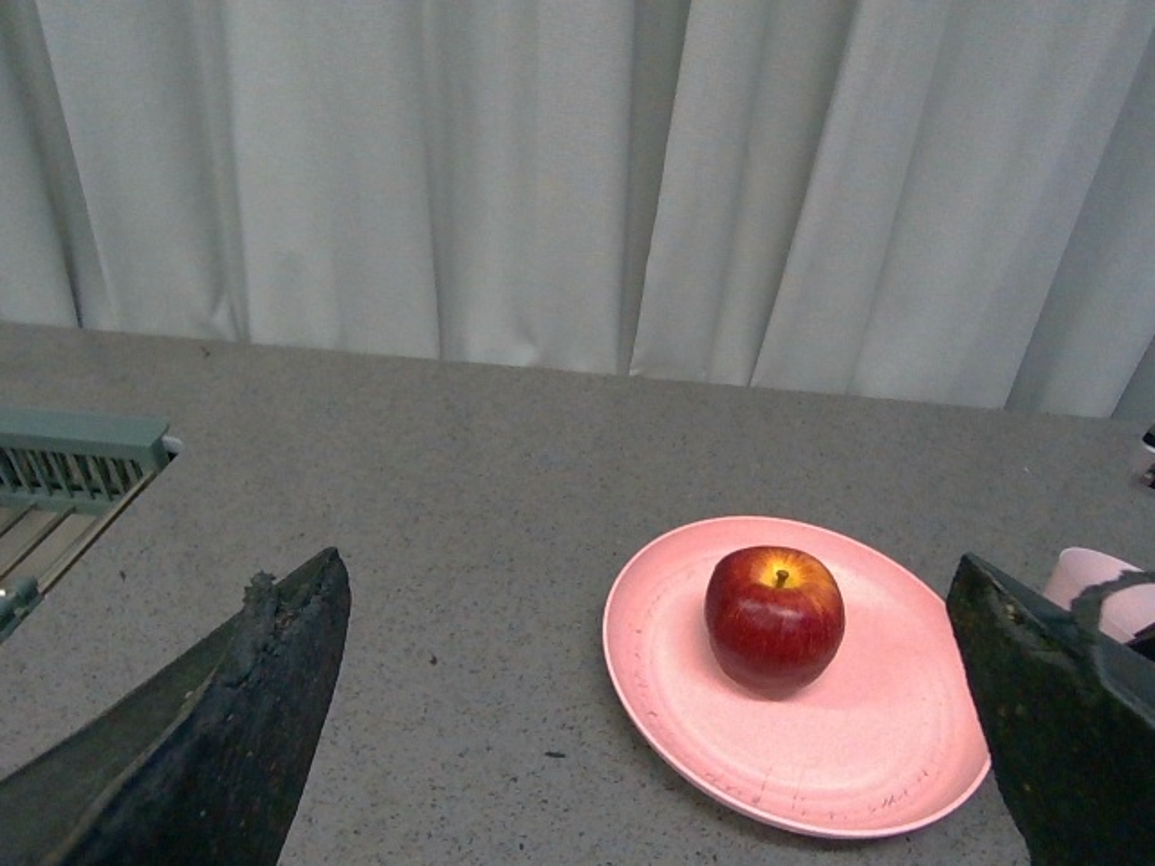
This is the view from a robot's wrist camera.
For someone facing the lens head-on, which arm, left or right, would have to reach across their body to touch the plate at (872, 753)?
Right.
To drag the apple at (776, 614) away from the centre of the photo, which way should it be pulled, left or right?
Right.
